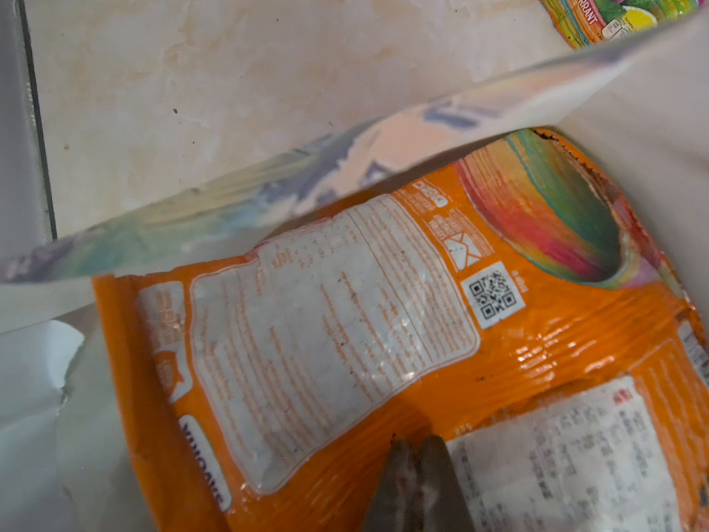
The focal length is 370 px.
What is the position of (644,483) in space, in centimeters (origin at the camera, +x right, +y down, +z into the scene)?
(6.8, 4.8, 7.8)

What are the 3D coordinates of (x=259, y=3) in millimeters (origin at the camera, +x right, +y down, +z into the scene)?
(-75, -203, 315)

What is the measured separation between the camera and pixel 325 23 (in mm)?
303

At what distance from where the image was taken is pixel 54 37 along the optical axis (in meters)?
0.364

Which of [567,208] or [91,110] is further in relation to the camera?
[91,110]

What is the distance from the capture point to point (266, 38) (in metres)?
0.316

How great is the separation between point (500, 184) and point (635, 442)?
70mm

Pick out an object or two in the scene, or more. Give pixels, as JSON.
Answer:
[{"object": "orange packet", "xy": [337, 340]}]

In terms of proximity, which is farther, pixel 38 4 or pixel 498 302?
pixel 38 4

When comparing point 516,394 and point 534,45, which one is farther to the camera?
point 534,45

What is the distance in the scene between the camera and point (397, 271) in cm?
9.7

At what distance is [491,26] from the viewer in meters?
0.270

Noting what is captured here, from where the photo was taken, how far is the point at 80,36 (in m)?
0.358

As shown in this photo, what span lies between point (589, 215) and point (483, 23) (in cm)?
24.3

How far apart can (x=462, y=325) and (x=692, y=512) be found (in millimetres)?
71

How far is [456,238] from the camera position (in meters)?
0.097

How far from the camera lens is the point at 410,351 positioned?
0.092 m

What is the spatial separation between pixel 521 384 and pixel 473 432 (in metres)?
0.016
